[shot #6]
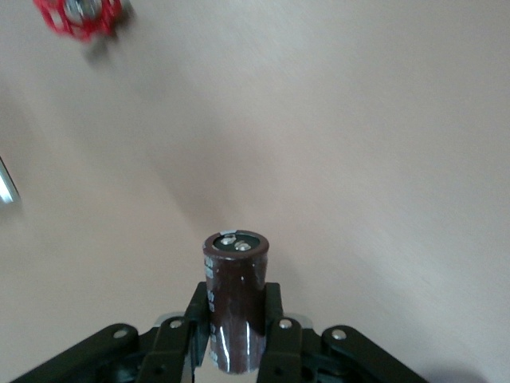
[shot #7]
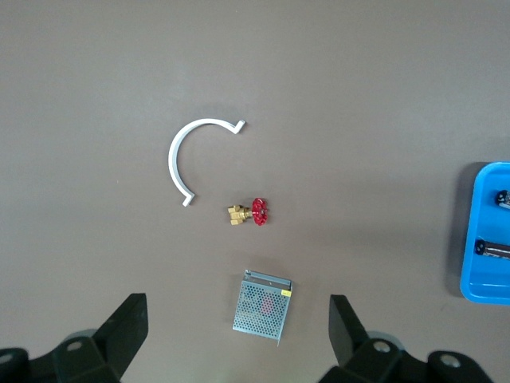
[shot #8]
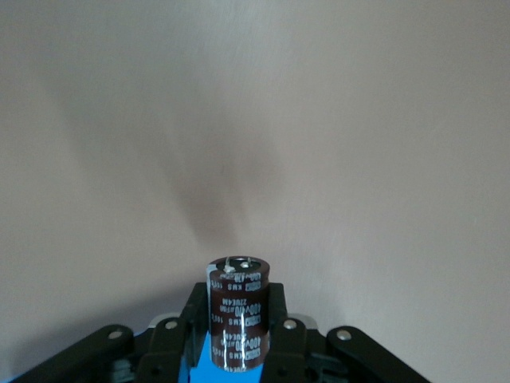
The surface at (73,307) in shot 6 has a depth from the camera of 27 cm.
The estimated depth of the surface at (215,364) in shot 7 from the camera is 68 cm.
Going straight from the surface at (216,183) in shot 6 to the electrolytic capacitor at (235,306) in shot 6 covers 12 cm.
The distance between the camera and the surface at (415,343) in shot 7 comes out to 63 cm.
